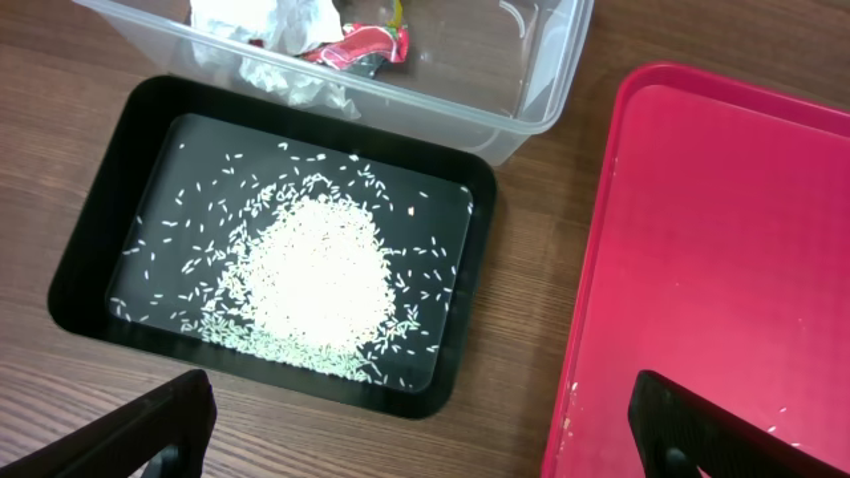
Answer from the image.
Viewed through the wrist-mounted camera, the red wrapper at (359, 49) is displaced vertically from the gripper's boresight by 5.8 cm up.
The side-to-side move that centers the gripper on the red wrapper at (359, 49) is 5.3 cm left.
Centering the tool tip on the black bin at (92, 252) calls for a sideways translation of 23.8 cm left.
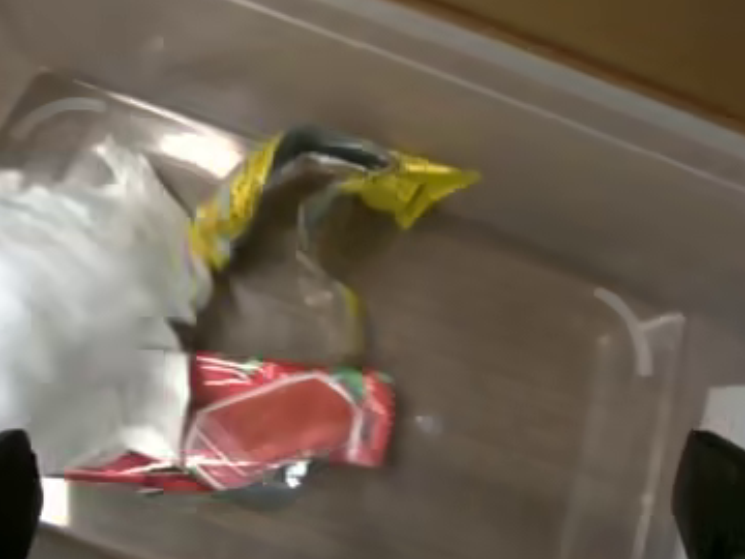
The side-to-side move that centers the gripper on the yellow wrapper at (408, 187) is 1.7 cm right.
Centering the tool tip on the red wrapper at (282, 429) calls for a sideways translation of 2.7 cm left.
